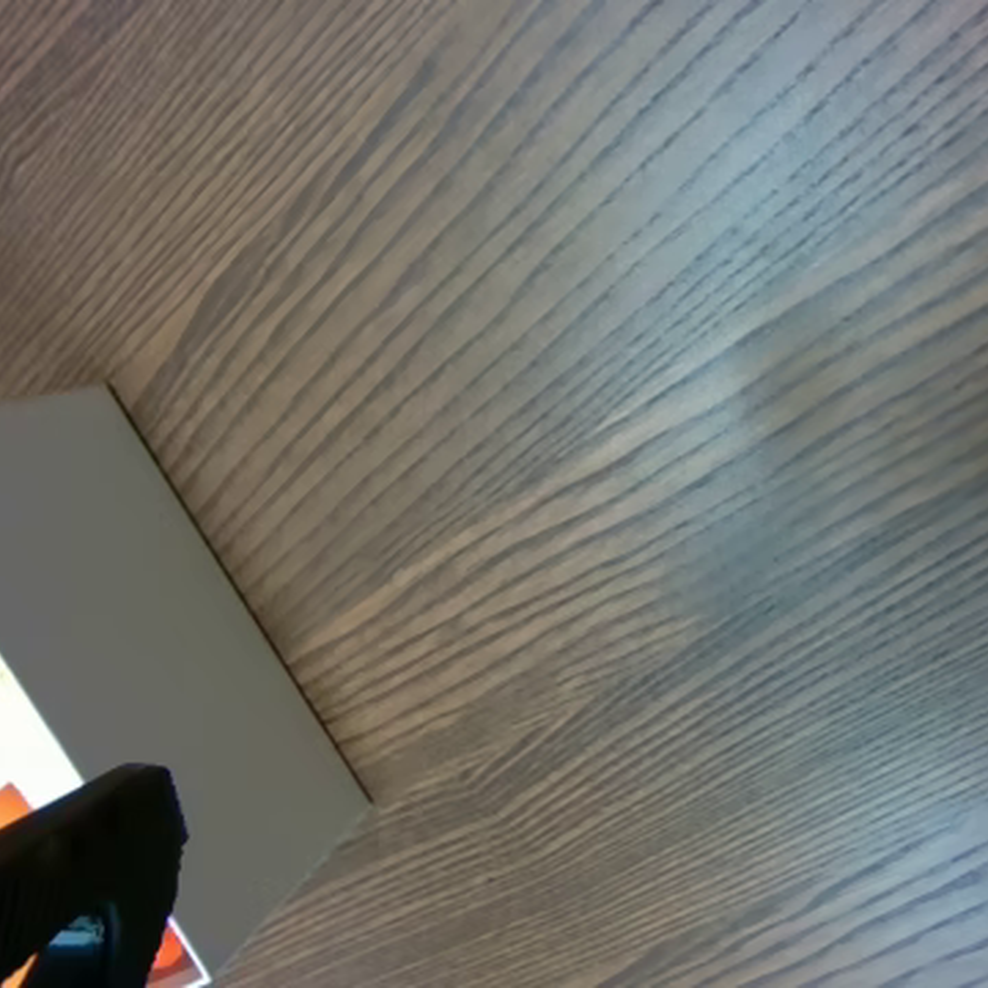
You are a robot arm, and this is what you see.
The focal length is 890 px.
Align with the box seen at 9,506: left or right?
Left

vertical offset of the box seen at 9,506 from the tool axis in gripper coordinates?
Down 47 mm

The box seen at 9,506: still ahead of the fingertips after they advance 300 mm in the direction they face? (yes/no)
No

